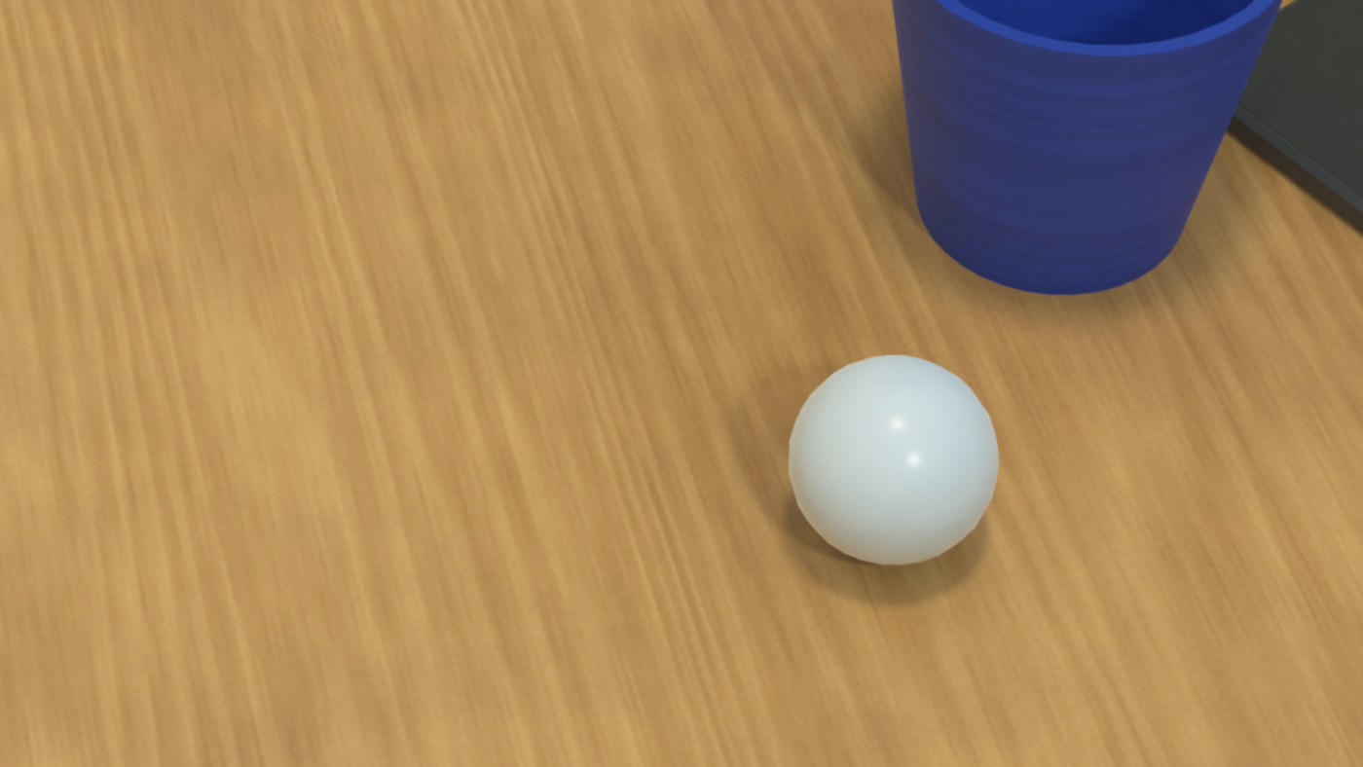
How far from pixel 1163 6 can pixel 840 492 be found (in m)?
0.148

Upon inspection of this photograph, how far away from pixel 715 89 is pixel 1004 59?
11.2 centimetres

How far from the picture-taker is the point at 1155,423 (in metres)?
0.626

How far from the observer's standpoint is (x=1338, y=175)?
2.176ft

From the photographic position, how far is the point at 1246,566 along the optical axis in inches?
23.67

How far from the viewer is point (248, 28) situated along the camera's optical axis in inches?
27.63

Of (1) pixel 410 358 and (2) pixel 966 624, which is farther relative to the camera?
(1) pixel 410 358

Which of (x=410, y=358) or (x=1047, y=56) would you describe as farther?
(x=410, y=358)

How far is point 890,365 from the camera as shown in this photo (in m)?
0.583

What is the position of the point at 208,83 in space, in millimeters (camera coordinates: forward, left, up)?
(689, 105, 66)

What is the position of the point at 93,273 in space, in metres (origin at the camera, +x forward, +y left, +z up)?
(0.649, 0.122, 0.023)

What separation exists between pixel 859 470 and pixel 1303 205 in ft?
0.489

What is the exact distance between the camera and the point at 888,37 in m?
0.703

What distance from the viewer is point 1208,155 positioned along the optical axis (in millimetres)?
631

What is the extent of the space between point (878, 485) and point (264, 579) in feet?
0.392

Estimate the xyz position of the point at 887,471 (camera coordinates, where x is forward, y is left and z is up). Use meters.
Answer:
(0.572, -0.038, -0.016)

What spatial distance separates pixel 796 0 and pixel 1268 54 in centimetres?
10.7

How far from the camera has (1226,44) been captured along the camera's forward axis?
1.943 ft

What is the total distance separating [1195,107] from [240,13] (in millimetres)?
225

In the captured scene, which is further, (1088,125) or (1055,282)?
(1055,282)

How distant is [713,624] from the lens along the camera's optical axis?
0.589 metres
